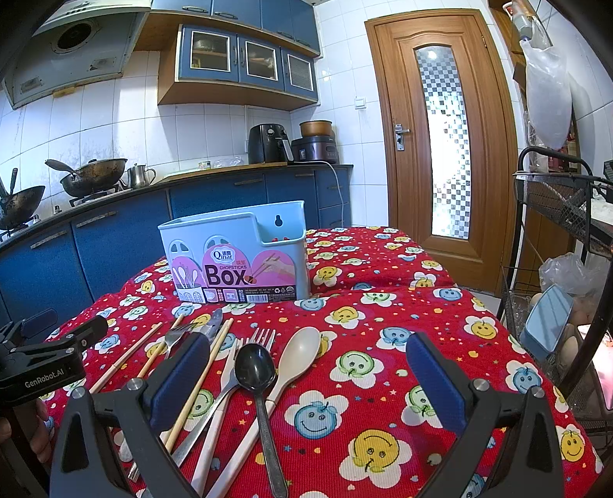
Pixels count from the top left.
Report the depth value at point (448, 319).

I'd say 19.6 centimetres.

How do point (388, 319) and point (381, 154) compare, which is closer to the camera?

Pretty sure it's point (388, 319).

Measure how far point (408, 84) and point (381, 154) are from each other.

Around 53.8 centimetres, point to point.

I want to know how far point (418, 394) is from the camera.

I'd estimate 12.3 centimetres.

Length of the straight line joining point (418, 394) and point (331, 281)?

Around 21.2 centimetres.

